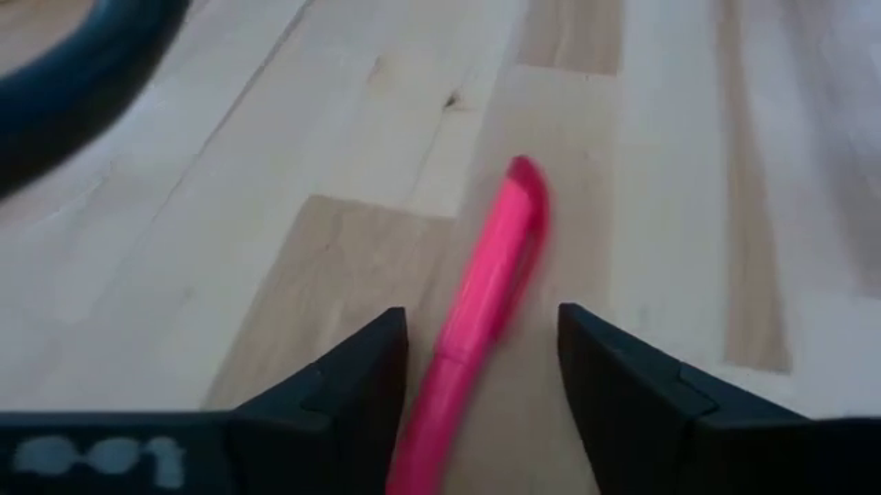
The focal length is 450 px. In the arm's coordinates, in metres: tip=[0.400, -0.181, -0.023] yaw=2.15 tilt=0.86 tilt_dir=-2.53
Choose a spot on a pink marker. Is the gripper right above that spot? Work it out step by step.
Pink marker: pixel (479, 310)
Where the gripper would land: (484, 330)
Offset right in the image ≈ -0.001 m
Offset up in the image ≈ 0.003 m
Image right, in the arm's axes = (cos(yaw), sin(yaw)) = (cos(2.15), sin(2.15)) = (-0.547, 0.837)
Image up, in the arm's axes = (-sin(yaw), cos(yaw)) = (-0.837, -0.547)
Move = offset right × image right + offset up × image up = -0.001 × (-0.547, 0.837) + 0.003 × (-0.837, -0.547) = (-0.002, -0.002) m
New position = tip + move = (0.400, -0.181) + (-0.002, -0.002) = (0.398, -0.183) m
Length of the move = √((-0.002)² + (-0.002)²) = 0.003 m
Lined up (within 0.02 m)? 0.003 < 0.02, so yes
